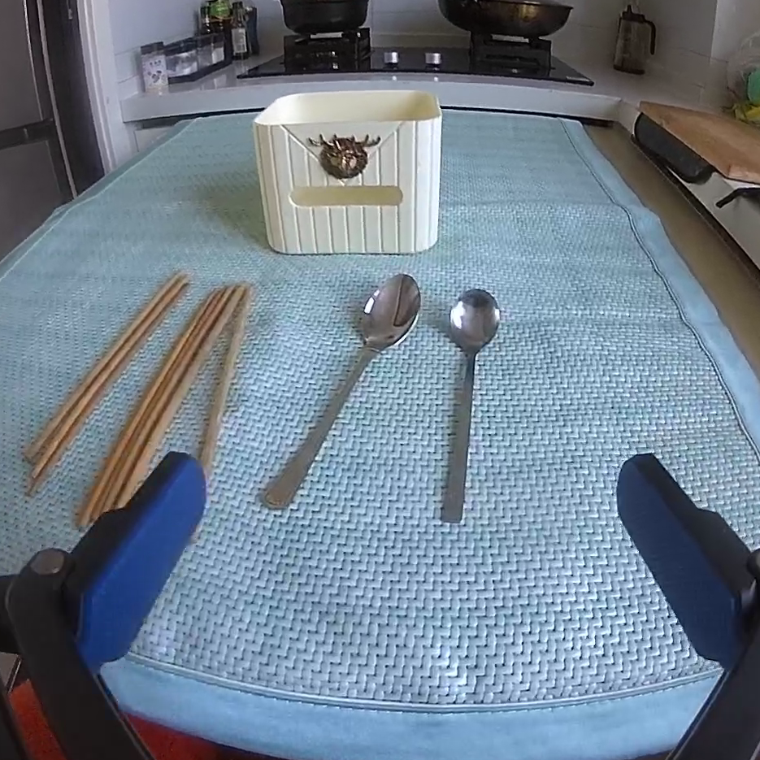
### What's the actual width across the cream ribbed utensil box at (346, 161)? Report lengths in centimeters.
15.8

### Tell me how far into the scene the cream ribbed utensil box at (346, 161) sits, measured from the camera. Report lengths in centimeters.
40.1

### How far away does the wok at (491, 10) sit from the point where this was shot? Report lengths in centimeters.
92.2

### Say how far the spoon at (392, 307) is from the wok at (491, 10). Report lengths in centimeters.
86.4

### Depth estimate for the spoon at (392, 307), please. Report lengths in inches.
14.3

